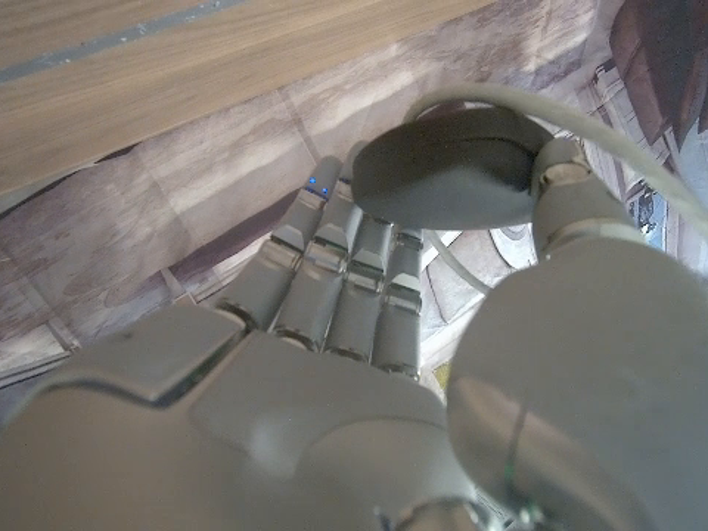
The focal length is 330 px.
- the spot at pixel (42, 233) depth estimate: 51.0 cm
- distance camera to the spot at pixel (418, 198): 11.5 cm
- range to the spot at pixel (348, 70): 58.6 cm
